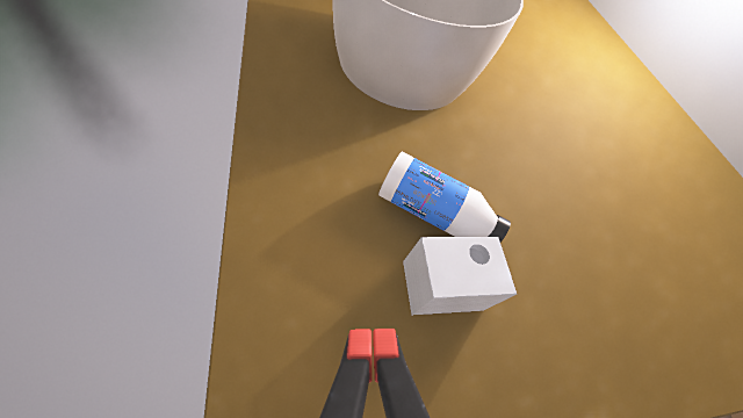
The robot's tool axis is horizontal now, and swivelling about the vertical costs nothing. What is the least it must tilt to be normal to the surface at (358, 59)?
10°
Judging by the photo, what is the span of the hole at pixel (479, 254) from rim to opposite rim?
2 cm
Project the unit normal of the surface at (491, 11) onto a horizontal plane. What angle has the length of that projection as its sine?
86°
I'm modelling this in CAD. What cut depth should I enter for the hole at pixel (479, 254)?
1 cm
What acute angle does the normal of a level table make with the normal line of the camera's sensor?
33°
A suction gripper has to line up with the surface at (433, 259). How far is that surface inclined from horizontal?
1°
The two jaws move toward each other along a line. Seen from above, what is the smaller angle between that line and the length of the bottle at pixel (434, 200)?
28°
